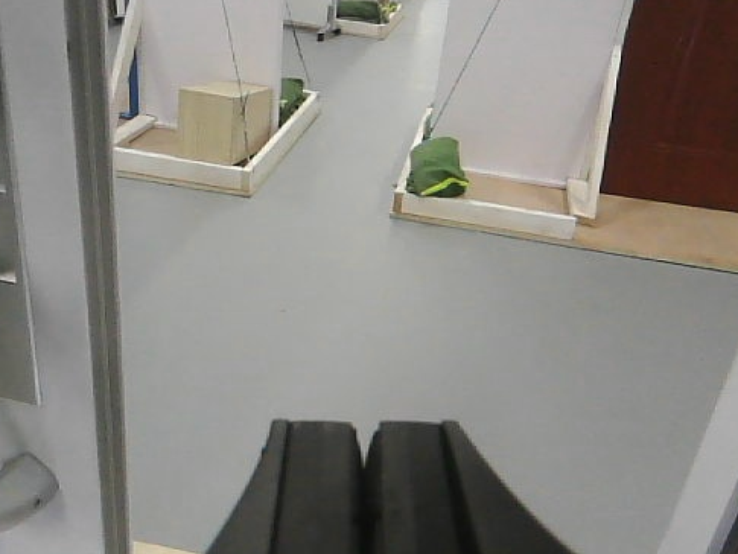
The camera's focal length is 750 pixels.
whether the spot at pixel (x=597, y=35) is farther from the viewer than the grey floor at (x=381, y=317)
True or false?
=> True.
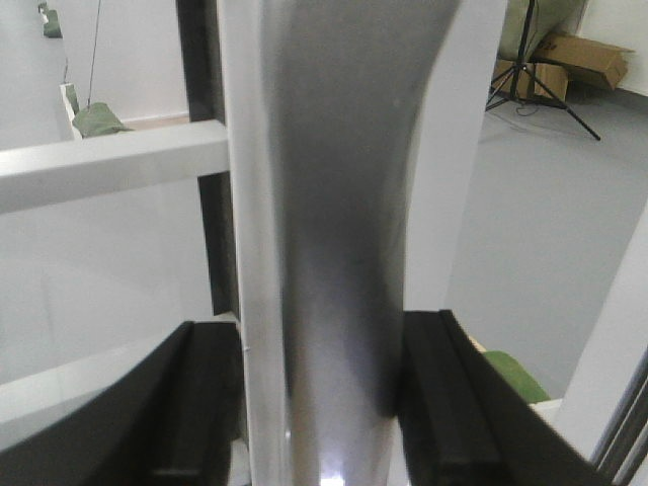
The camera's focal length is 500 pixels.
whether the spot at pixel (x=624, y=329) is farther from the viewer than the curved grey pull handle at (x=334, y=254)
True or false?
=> True.
